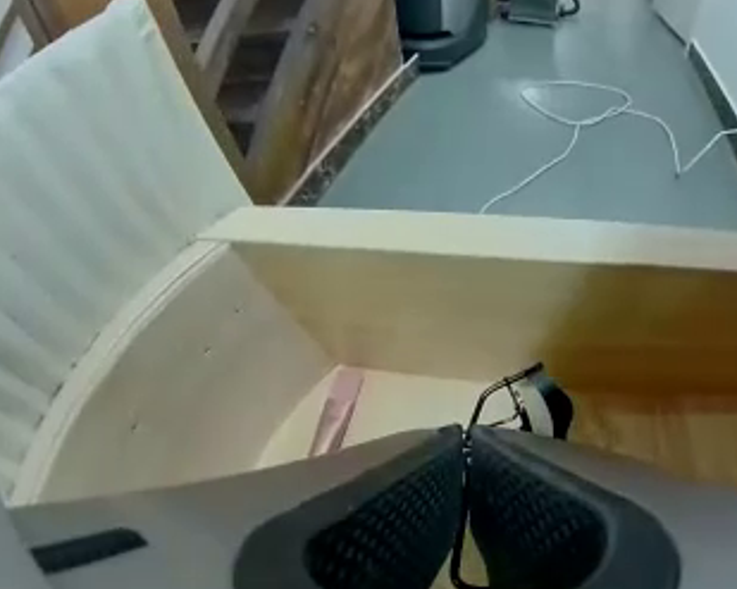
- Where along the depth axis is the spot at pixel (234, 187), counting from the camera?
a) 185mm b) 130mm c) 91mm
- b
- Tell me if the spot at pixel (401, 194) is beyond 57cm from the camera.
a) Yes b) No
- a
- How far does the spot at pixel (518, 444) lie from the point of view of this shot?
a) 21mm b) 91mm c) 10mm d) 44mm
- b
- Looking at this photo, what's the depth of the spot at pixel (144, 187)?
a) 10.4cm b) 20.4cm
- a
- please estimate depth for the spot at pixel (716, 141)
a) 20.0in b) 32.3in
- b
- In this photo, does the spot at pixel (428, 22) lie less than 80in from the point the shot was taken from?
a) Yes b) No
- a
